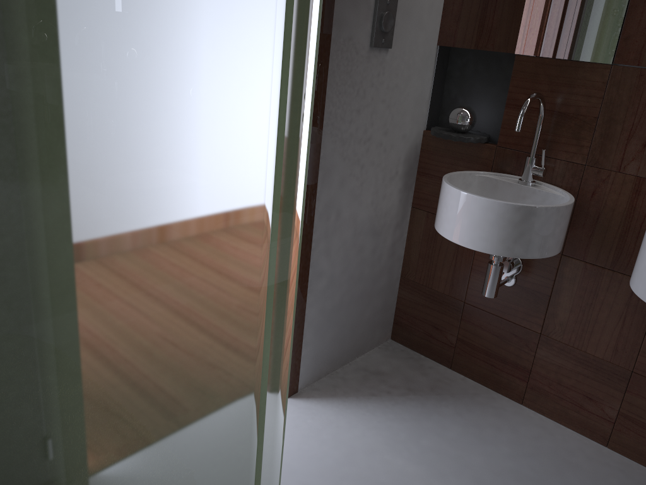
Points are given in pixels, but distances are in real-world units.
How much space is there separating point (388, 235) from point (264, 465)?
1.58 meters

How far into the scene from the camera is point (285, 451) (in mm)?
1817

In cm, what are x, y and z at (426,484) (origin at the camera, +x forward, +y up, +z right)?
(174, -75, 32)

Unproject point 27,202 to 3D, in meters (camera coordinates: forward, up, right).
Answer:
(0.42, 0.03, -0.22)

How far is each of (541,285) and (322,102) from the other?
1.03m

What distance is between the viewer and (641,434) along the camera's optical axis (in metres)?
1.90

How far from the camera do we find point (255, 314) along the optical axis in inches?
25.7

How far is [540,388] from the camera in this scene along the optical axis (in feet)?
6.92

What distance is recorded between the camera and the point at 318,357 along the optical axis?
2152 millimetres

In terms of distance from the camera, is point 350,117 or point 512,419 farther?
point 512,419

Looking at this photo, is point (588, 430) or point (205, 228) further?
point (588, 430)

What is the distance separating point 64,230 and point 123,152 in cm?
8

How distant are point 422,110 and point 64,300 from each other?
74.4 inches

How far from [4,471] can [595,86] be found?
73.1 inches

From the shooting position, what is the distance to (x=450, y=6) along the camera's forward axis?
204 centimetres

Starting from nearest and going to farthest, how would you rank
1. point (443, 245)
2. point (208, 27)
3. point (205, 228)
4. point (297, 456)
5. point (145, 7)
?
point (145, 7)
point (208, 27)
point (205, 228)
point (297, 456)
point (443, 245)

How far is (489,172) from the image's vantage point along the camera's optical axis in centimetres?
200

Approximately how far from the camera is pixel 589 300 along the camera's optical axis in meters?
1.92

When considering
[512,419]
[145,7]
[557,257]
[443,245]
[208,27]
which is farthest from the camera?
[443,245]

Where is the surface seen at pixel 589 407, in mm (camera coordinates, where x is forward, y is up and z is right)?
(1999, -589, 952)

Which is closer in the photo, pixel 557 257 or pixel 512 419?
pixel 557 257

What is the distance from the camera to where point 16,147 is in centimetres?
40

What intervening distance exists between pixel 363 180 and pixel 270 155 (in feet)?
4.75
